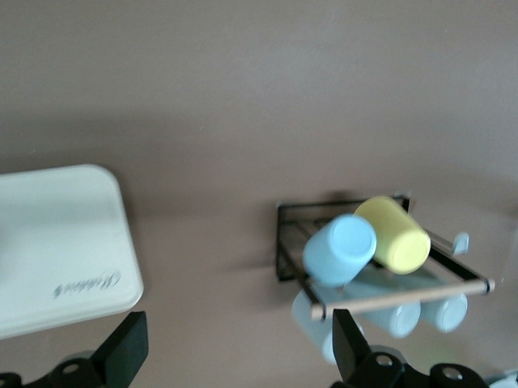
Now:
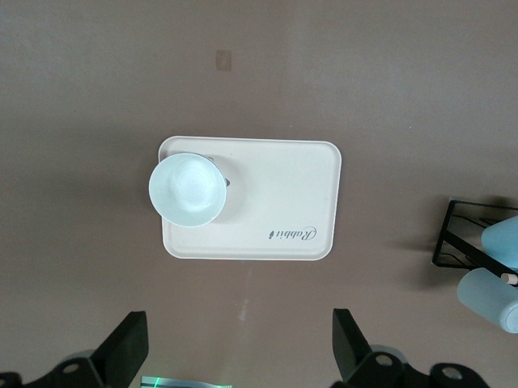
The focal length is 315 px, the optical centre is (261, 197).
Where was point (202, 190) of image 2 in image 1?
out of view
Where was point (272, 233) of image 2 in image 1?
[58, 289]
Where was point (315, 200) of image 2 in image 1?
[102, 238]
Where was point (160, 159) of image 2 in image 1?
out of view
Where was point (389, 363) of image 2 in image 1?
on the gripper
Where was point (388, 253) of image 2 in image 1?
[220, 279]
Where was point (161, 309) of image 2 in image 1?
out of view
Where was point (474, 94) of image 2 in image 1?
[273, 75]
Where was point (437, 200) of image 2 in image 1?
[263, 207]
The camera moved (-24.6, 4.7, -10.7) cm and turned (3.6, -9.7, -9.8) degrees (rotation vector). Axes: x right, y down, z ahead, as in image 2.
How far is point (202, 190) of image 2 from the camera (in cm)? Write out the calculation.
In image 1: out of view, so can't triangulate
Estimated depth ≈ 52.8 cm
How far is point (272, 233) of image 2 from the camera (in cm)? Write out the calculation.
In image 1: (58, 289)
Lens distortion: small
Without the rotation = (58, 289) rotated by (-3.6, 9.7, 9.8) degrees = (111, 272)
Disparity in x = 111 − 272 = -161 px
Pixels from centre = 111 − 261 = -150 px
Depth = (focal length × move right − pixels from centre × move ahead) ÷ disparity = (315 × (-24.6) − (-150) × (-10.7)) ÷ (-161) = (-7749 − 1605) ÷ (-161) = -9354 ÷ (-161) = 58.1 cm
